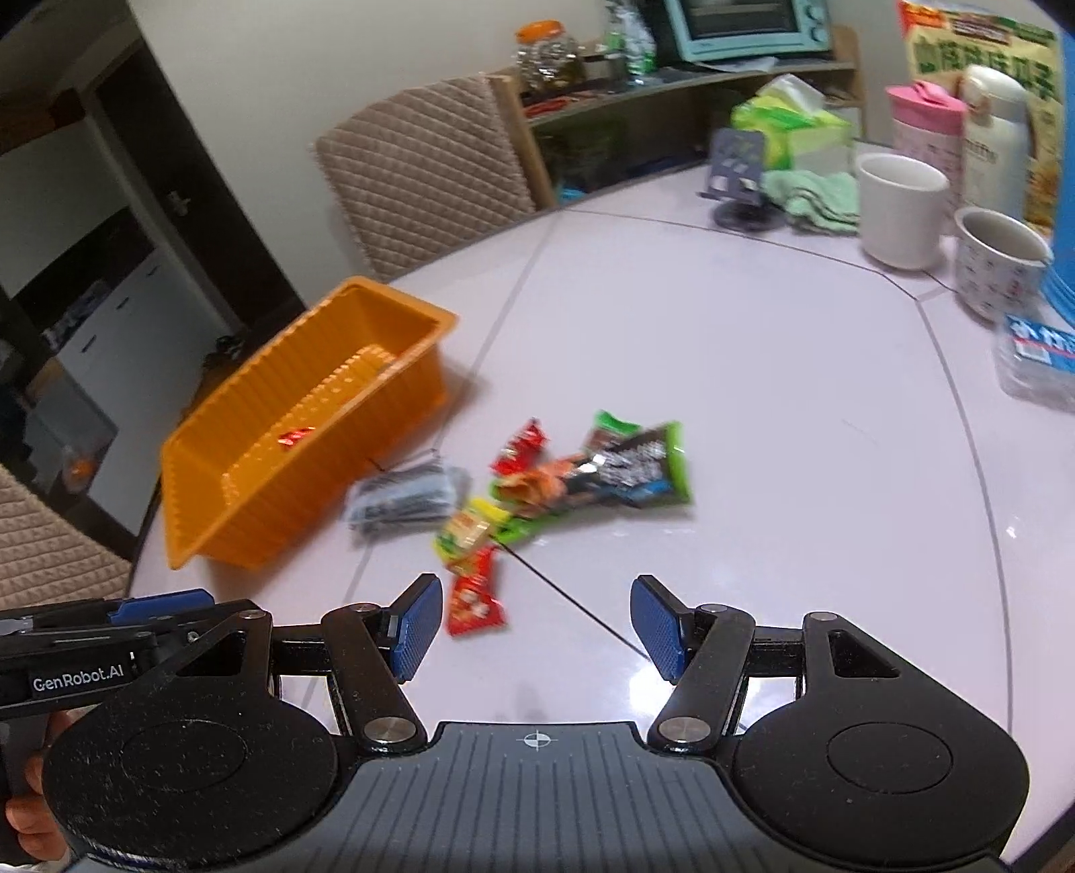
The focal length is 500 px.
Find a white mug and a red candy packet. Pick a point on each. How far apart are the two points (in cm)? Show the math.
White mug: at (901, 192), depth ≈ 26.8 cm
Red candy packet: at (471, 604), depth ≈ 25.5 cm
Gap across the image ≈ 42.3 cm
Depth gap = 26.8 − 25.5 = 1.3 cm
Total distance = √(gap across the image² + depth gap²) = √(42.3² + 1.3²) = 42.3 cm
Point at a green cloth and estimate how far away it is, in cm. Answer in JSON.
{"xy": [823, 204], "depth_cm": 37.4}
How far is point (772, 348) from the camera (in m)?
0.321
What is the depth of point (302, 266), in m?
1.309
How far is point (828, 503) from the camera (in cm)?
23.8
